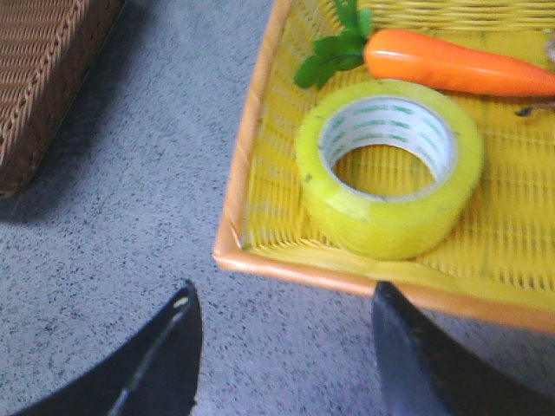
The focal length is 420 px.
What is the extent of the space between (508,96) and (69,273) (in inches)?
14.31

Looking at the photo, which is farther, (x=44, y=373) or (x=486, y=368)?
(x=44, y=373)

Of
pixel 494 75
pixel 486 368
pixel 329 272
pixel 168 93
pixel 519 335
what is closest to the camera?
pixel 486 368

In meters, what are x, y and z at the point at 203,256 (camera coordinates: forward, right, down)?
(0.321, -0.059, 0.043)

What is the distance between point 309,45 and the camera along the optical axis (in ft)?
1.146

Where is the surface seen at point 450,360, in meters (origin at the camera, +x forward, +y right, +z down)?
(0.076, 0.030, 0.029)

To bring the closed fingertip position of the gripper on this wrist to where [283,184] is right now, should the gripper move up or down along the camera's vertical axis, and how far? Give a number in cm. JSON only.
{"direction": "up", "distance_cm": 4.2}

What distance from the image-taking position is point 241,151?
278 mm

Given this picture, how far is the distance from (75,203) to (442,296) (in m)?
0.302

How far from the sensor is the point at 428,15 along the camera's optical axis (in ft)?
1.190

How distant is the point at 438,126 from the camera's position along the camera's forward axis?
0.893 feet

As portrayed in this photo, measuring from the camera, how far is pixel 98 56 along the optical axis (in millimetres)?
446

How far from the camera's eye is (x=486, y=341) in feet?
0.858

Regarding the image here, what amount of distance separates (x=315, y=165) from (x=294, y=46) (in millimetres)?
121

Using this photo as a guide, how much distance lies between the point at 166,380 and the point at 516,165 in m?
0.292

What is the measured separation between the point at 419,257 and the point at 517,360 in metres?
0.080

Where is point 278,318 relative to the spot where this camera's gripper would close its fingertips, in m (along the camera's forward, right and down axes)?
(0.174, -0.002, 0.050)

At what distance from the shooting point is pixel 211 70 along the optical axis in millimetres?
408

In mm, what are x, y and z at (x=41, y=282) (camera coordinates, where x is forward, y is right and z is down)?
(337, -189, 66)

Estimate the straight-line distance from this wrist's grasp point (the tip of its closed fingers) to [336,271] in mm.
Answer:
118

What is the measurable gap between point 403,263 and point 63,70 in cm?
32.7

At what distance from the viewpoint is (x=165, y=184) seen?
0.357m

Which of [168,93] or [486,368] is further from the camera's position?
[168,93]

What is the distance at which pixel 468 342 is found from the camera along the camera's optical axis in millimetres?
263

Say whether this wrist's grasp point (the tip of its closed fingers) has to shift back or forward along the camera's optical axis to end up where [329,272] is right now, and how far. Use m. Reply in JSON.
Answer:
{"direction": "forward", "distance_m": 0.114}

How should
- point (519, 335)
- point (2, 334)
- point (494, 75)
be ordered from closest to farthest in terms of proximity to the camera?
point (519, 335) < point (494, 75) < point (2, 334)

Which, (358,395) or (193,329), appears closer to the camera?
(193,329)
